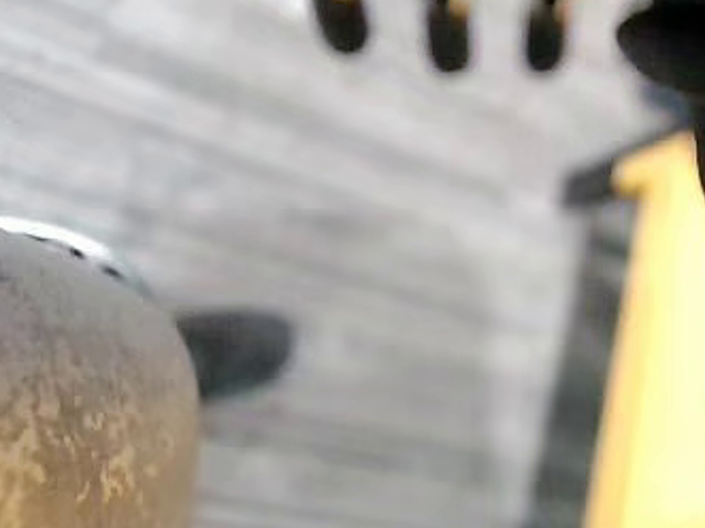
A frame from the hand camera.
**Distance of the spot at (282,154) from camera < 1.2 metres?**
Yes.

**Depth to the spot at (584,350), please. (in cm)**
61.8 centimetres.

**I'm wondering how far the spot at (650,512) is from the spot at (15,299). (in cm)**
40.9 centimetres.

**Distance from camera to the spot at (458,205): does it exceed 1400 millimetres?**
No.

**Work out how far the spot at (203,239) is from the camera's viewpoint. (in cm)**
53.6 centimetres.

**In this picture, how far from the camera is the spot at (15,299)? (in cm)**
14.7 centimetres.

